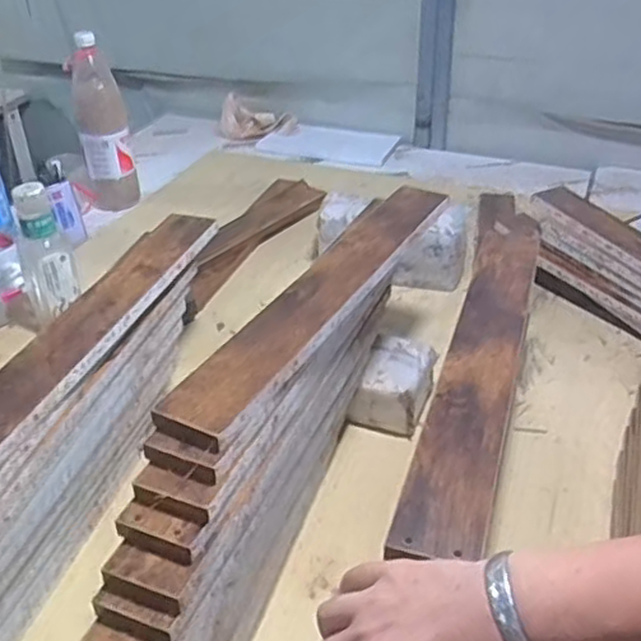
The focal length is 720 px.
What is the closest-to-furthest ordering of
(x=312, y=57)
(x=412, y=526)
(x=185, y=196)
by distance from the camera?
(x=412, y=526)
(x=185, y=196)
(x=312, y=57)

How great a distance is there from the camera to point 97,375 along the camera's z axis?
660 millimetres

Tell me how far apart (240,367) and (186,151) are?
1202 millimetres

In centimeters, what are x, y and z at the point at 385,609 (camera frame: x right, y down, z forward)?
(3.7, 16.4, 40.6)

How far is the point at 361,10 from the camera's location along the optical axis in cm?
162.4

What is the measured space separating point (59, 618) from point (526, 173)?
48.90 inches

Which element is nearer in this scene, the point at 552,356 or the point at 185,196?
the point at 552,356

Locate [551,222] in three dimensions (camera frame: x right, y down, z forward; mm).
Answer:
(346, -147, 1071)

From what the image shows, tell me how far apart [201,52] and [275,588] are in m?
1.594

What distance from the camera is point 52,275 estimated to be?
942 millimetres

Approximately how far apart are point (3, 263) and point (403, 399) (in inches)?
26.76

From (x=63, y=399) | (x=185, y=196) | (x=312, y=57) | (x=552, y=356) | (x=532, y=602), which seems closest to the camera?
(x=532, y=602)

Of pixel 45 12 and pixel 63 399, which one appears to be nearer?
pixel 63 399

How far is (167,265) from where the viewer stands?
2.534 feet

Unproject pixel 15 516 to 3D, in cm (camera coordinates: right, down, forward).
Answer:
(-23.6, 15.2, 55.6)

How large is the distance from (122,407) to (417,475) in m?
0.340

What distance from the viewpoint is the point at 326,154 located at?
67.32 inches

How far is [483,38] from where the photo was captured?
1509 mm

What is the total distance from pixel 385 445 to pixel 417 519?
343mm

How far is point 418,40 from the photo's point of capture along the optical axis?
1540mm

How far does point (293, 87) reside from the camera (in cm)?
183.1

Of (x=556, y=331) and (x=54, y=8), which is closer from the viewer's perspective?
(x=556, y=331)

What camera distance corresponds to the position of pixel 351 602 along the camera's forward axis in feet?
1.396
